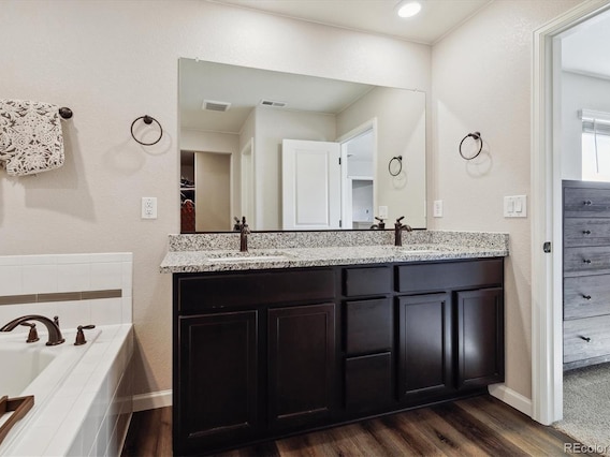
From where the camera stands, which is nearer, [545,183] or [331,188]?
[545,183]

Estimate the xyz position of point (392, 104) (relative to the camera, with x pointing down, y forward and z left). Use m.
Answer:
(-0.92, 2.52, -0.64)

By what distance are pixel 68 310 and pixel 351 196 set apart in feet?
6.12

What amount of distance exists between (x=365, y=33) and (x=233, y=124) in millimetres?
1179

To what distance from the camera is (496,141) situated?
6.86 ft

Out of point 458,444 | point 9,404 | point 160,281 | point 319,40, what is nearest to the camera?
point 9,404

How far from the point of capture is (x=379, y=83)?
2479 millimetres

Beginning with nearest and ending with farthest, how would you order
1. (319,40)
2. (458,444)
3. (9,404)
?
(9,404)
(458,444)
(319,40)

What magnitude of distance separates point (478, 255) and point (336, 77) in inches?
58.1

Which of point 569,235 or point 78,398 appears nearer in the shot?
point 78,398

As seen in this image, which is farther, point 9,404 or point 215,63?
point 215,63

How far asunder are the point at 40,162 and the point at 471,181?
2515 millimetres

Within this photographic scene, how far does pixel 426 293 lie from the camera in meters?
1.87

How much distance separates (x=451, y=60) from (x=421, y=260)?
61.2 inches

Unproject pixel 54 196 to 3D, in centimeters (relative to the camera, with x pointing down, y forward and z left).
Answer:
(-17, 175, 135)

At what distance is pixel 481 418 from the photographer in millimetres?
1862

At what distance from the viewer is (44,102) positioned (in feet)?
5.64

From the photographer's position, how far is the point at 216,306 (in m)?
1.47

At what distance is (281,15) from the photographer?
2181 mm

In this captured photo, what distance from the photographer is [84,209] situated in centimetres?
180

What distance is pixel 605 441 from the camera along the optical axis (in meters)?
1.67

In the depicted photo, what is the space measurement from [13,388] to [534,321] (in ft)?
8.54

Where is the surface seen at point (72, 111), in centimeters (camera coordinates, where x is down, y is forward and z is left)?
(-64, 177, 126)
